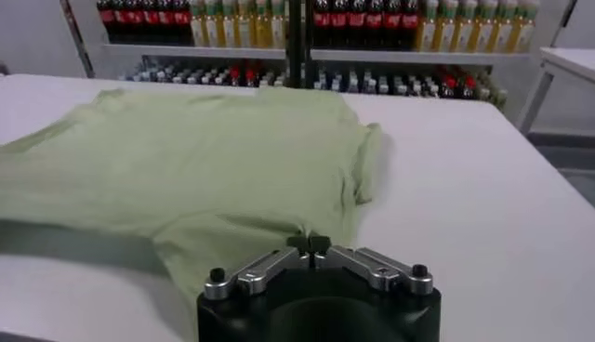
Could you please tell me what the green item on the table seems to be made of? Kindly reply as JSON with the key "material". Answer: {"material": "fabric"}
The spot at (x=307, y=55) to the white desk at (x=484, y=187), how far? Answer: About 106 centimeters.
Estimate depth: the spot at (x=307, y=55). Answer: About 131 centimeters.
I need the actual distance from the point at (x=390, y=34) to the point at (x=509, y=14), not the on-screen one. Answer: About 44 centimeters.
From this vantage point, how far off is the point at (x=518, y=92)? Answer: About 140 centimeters.
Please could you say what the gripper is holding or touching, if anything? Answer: Possibly the green cloth's edge; contact is unclear
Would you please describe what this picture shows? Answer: A robot gripper is positioned at a white table with a light green piece of cloth, possibly a shirt, spread over it, and shelves of bottled drinks stand behind.
